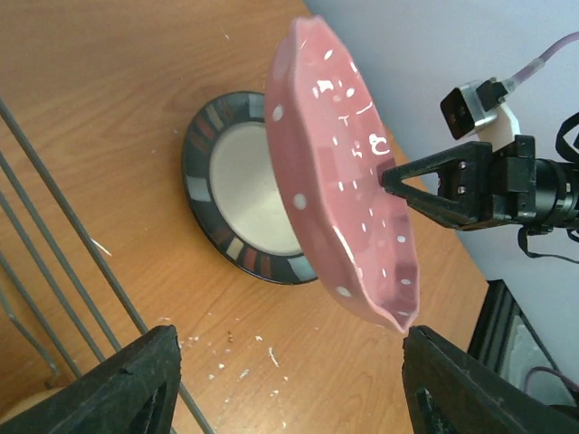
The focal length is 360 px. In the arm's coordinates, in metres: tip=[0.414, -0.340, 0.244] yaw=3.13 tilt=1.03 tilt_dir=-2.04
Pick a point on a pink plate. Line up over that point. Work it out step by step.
Pink plate: at (330, 153)
Going straight down, the gripper lands at: (110, 371)
Offset right in the picture: about 0.084 m
Offset up in the picture: about 0.140 m
Picture right, in the arm's axes = (cos(yaw), sin(yaw)) = (cos(3.13), sin(3.13)) = (-1.000, 0.012)
Picture up, in the arm's axes = (-sin(yaw), cos(yaw)) = (-0.012, -1.000)
Move = offset right * picture right + offset up * picture up = 0.084 * (-1.000, 0.012) + 0.140 * (-0.012, -1.000) = (-0.086, -0.139) m
Target = tip + move = (0.414, -0.340) + (-0.086, -0.139) = (0.328, -0.479) m
Length of the move = sqrt((-0.086)^2 + (-0.139)^2) = 0.163 m
Lined up before the move (within 0.02 m)? 0.163 >= 0.02, so no
